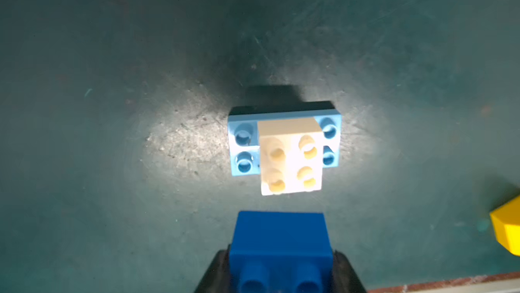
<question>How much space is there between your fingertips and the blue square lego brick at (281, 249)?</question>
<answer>2.5 cm.</answer>
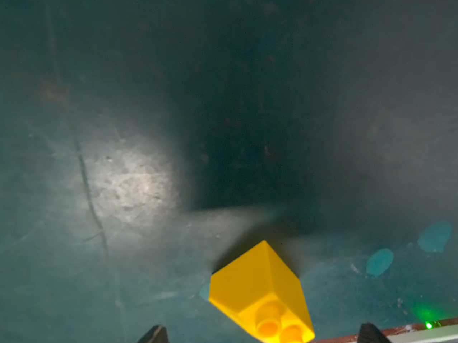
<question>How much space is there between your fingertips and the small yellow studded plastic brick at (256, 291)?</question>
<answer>2.0 cm.</answer>
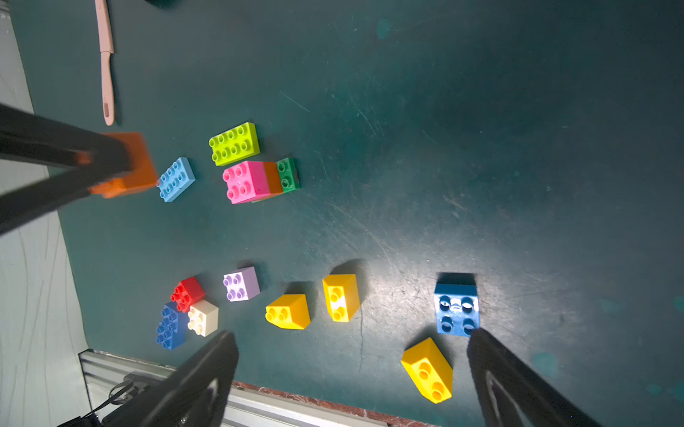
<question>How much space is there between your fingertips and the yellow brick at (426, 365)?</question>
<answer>13.2 cm.</answer>
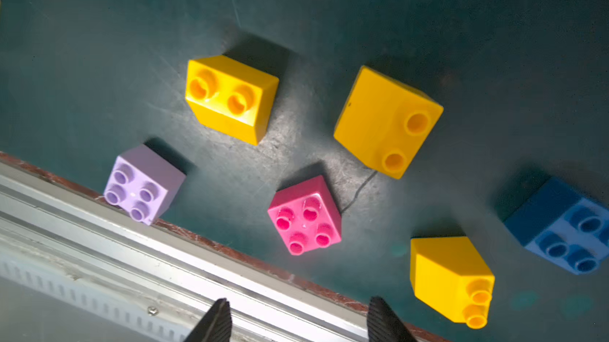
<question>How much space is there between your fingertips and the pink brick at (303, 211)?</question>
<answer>5.0 cm.</answer>
